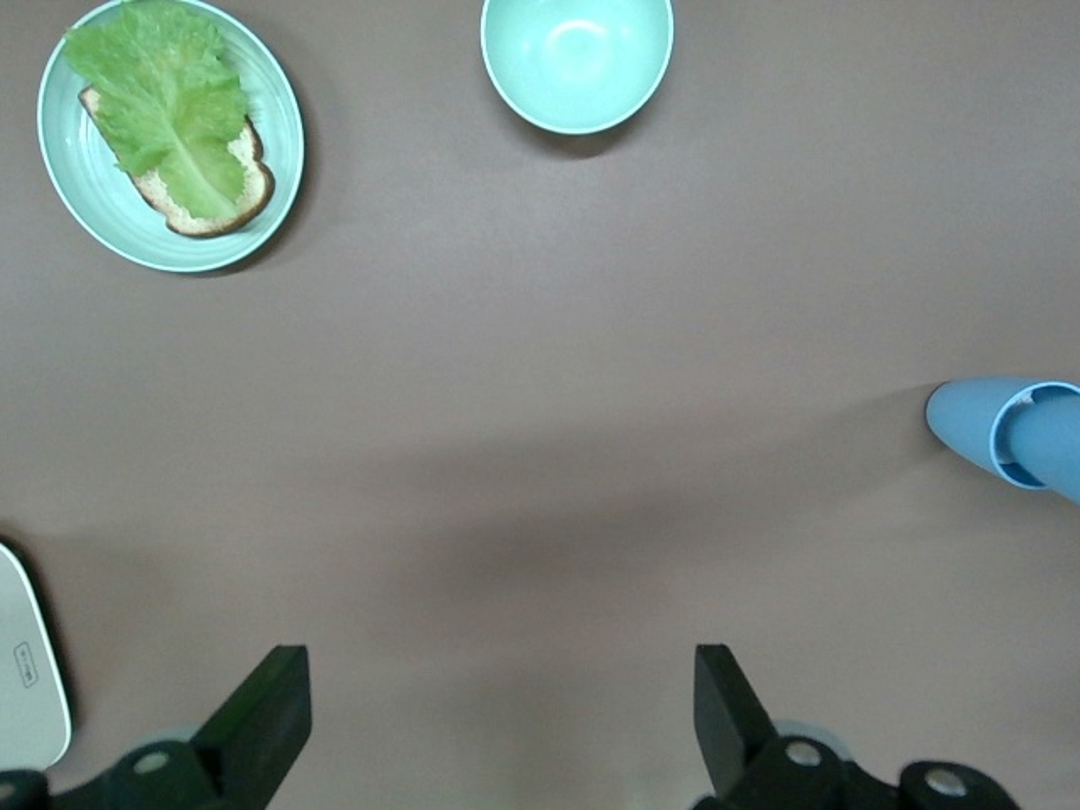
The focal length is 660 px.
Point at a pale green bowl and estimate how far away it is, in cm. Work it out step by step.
Location: (576, 59)
Endpoints: (486, 67), (667, 67)
Apparent span = 667 - 486 = 181 px
Physical span ≈ 13.3 cm
Distance = focal length × physical span / apparent span = 660 × 13.3 / 181 = 48.5 cm
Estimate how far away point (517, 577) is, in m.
0.594
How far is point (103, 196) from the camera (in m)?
0.524
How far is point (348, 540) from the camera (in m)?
0.587
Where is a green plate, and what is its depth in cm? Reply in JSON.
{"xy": [59, 184], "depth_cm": 51.0}
